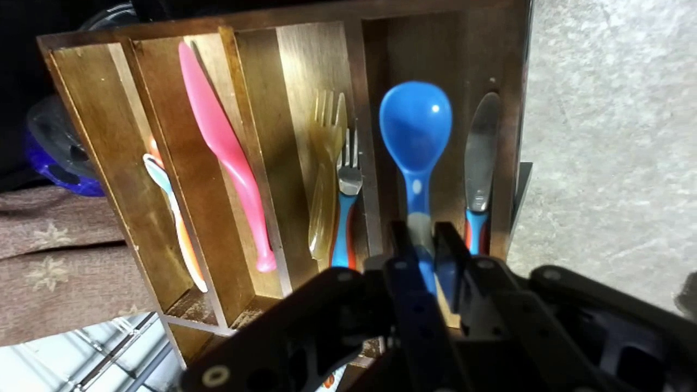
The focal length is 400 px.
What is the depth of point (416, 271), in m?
0.123
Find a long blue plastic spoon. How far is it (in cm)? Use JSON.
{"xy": [417, 169], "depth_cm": 15.8}
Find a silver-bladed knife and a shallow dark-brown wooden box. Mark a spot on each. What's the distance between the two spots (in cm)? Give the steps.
Silver-bladed knife: pixel (482, 155), depth ~ 21.5 cm
Shallow dark-brown wooden box: pixel (266, 93), depth ~ 23.9 cm
Difference in the image plane ~ 12.8 cm
Depth difference = 23.9 - 21.5 = 2.4 cm
Distance = sqrt(difference in the image plane**2 + depth difference**2) = sqrt(12.8**2 + 2.4**2) = 13.0 cm
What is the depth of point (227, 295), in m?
0.334
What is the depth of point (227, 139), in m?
0.269
